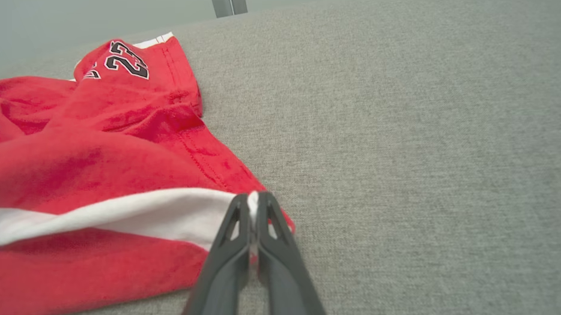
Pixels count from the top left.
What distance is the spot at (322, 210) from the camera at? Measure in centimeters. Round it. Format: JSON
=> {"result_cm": 15}
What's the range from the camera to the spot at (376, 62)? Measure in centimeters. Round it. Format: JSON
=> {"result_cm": 23}
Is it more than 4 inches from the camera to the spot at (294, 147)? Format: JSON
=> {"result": true}
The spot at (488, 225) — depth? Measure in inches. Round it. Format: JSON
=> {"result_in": 5}
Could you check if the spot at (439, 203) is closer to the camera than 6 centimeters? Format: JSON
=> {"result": false}
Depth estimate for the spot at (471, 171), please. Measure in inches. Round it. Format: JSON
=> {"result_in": 6}
